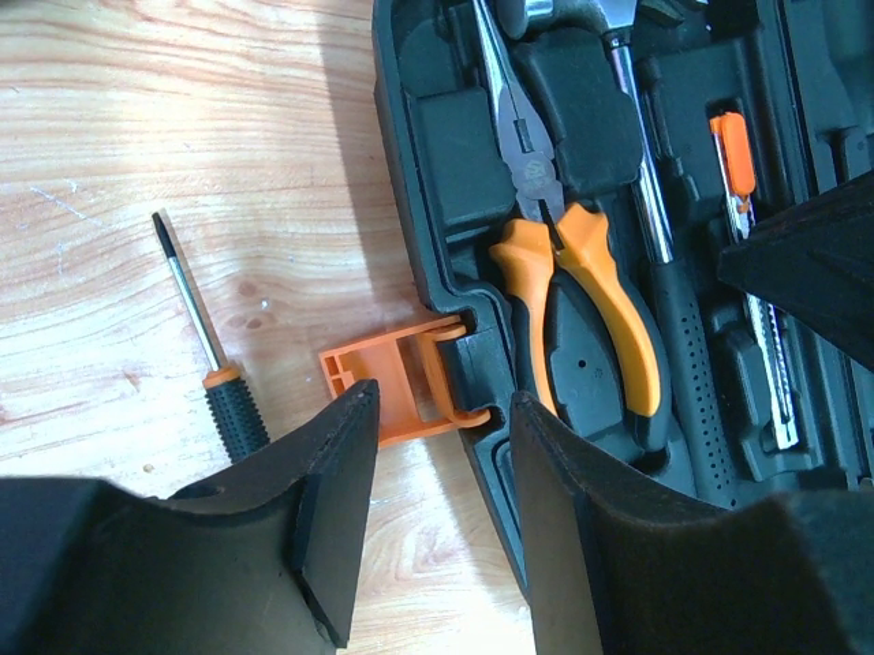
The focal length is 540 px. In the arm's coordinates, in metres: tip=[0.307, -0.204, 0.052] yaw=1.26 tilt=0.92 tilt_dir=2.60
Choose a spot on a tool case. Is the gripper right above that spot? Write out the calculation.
Tool case: at (787, 64)
Spot straight below the gripper: (416, 387)
Offset right in the image ~ 0.129 m
Offset up in the image ~ 0.119 m
Image right, in the arm's axes = (cos(yaw), sin(yaw)) = (cos(1.26), sin(1.26)) = (0.306, 0.952)
Image up, in the arm's axes = (-sin(yaw), cos(yaw)) = (-0.952, 0.306)
Move = offset right * image right + offset up * image up = 0.129 * (0.306, 0.952) + 0.119 * (-0.952, 0.306) = (-0.074, 0.159) m
Target = tip + move = (0.307, -0.204) + (-0.074, 0.159) = (0.233, -0.045) m
Distance to move = sqrt((-0.074)**2 + 0.159**2) = 0.175 m
Lined up (within 0.02 m)? 0.175 >= 0.02, so no
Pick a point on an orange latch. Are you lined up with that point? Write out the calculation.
Orange latch: at (374, 358)
Spot straight below the gripper: (416, 387)
Offset right in the image ~ -0.015 m
Offset up in the image ~ 0.010 m
Image right, in the arm's axes = (cos(yaw), sin(yaw)) = (cos(1.26), sin(1.26)) = (0.306, 0.952)
Image up, in the arm's axes = (-sin(yaw), cos(yaw)) = (-0.952, 0.306)
Move = offset right * image right + offset up * image up = -0.015 * (0.306, 0.952) + 0.010 * (-0.952, 0.306) = (-0.014, -0.011) m
Target = tip + move = (0.307, -0.204) + (-0.014, -0.011) = (0.293, -0.215) m
Distance to move = sqrt((-0.014)**2 + (-0.011)**2) = 0.018 m
Lined up (within 0.02 m)? 0.018 < 0.02, so yes
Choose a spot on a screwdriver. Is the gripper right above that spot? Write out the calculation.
Screwdriver: at (241, 429)
Spot straight below the gripper: (416, 387)
Offset right in the image ~ -0.056 m
Offset up in the image ~ -0.013 m
Image right, in the arm's axes = (cos(yaw), sin(yaw)) = (cos(1.26), sin(1.26)) = (0.306, 0.952)
Image up, in the arm's axes = (-sin(yaw), cos(yaw)) = (-0.952, 0.306)
Move = offset right * image right + offset up * image up = -0.056 * (0.306, 0.952) + (-0.013) * (-0.952, 0.306) = (-0.005, -0.057) m
Target = tip + move = (0.307, -0.204) + (-0.005, -0.057) = (0.302, -0.261) m
Distance to move = sqrt((-0.005)**2 + (-0.057)**2) = 0.057 m
Lined up (within 0.02 m)? 0.057 >= 0.02, so no
